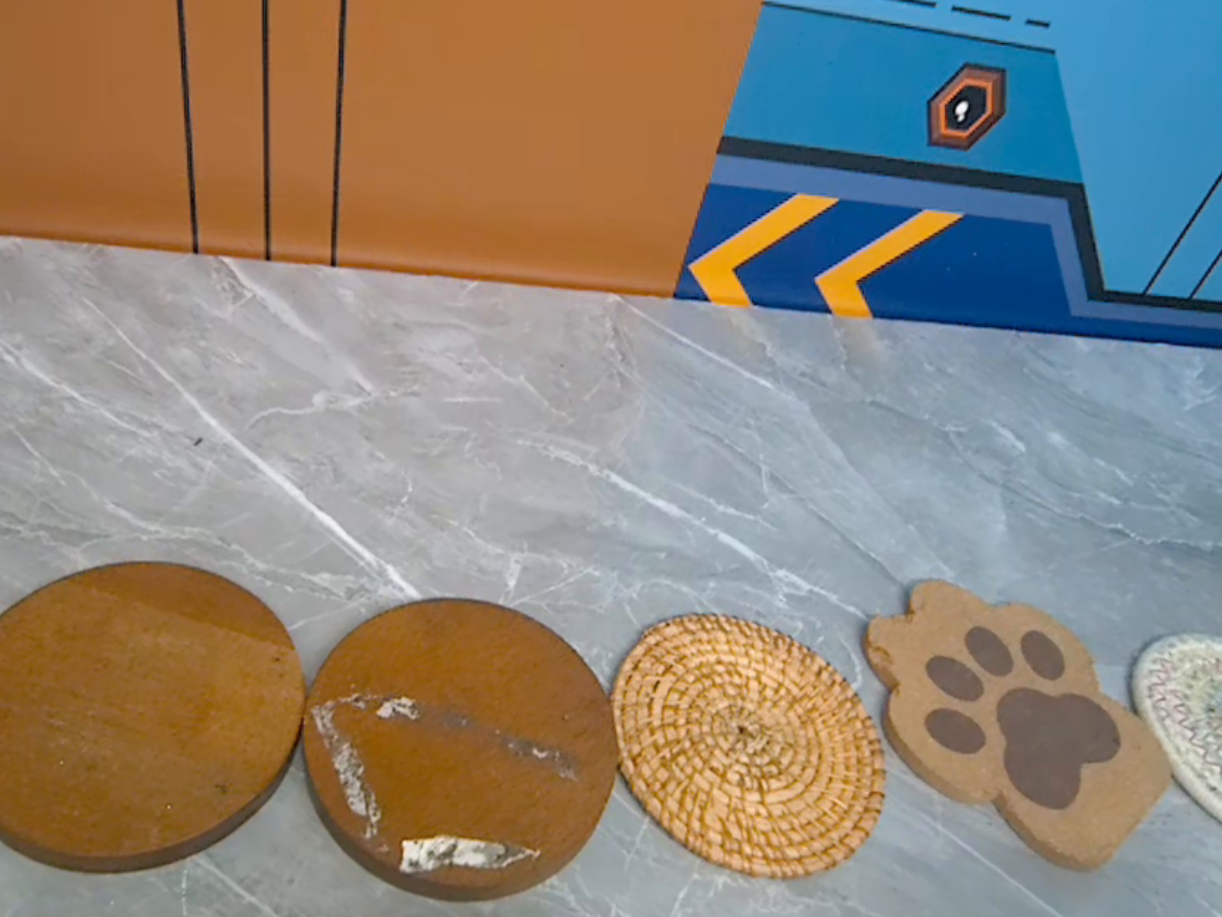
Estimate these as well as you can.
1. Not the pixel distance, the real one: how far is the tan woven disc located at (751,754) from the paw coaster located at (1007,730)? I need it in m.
Looks like 0.113 m.
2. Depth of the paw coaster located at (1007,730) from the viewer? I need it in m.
Looks like 0.397 m.
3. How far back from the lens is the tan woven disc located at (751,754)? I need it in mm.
The camera is 368 mm from the tan woven disc located at (751,754).
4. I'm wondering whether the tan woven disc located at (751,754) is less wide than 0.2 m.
yes
